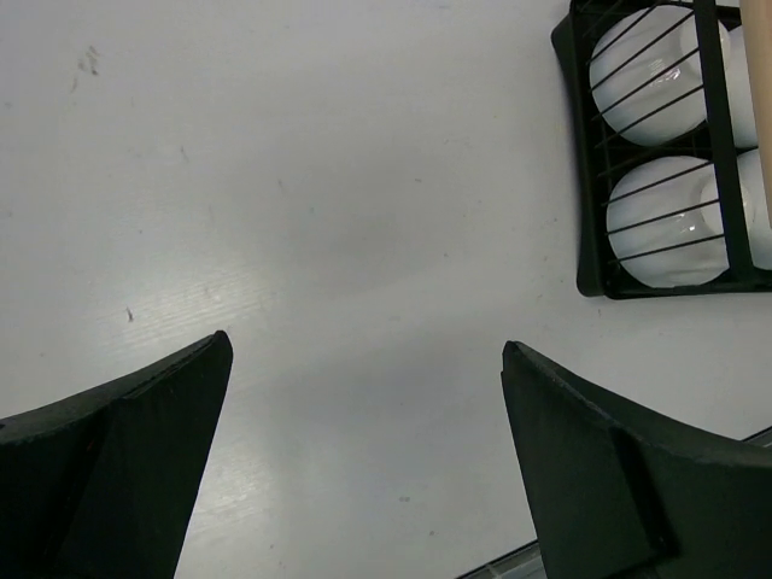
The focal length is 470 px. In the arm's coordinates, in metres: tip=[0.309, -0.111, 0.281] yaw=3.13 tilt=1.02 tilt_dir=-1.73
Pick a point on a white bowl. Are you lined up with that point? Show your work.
White bowl: pixel (673, 121)
Where the gripper would land if lowered vertically: (308, 350)
Gap right in the picture ≈ 0.298 m
Gap up in the picture ≈ 0.197 m
Picture right, in the arm's axes = (cos(yaw), sin(yaw)) = (cos(3.13), sin(3.13)) = (-1.000, 0.012)
Picture up, in the arm's axes = (-sin(yaw), cos(yaw)) = (-0.012, -1.000)
Move = gap right × picture right + gap up × picture up = 0.298 × (-1.000, 0.012) + 0.197 × (-0.012, -1.000) = (-0.300, -0.193) m
New position = tip + move = (0.309, -0.111) + (-0.300, -0.193) = (0.009, -0.304) m
Distance to move = √((-0.300)² + (-0.193)²) = 0.357 m
Lined up (within 0.02 m)? 0.357 ≥ 0.02, so no
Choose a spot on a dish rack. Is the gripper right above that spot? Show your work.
Dish rack: pixel (607, 157)
Where the gripper would land if lowered vertically: (308, 350)
Gap right in the picture ≈ 0.260 m
Gap up in the picture ≈ 0.177 m
Picture right, in the arm's axes = (cos(yaw), sin(yaw)) = (cos(3.13), sin(3.13)) = (-1.000, 0.012)
Picture up, in the arm's axes = (-sin(yaw), cos(yaw)) = (-0.012, -1.000)
Move = gap right × picture right + gap up × picture up = 0.260 × (-1.000, 0.012) + 0.177 × (-0.012, -1.000) = (-0.262, -0.174) m
New position = tip + move = (0.309, -0.111) + (-0.262, -0.174) = (0.047, -0.285) m
Distance to move = √((-0.262)² + (-0.174)²) = 0.315 m
Lined up (within 0.02 m)? 0.315 ≥ 0.02, so no
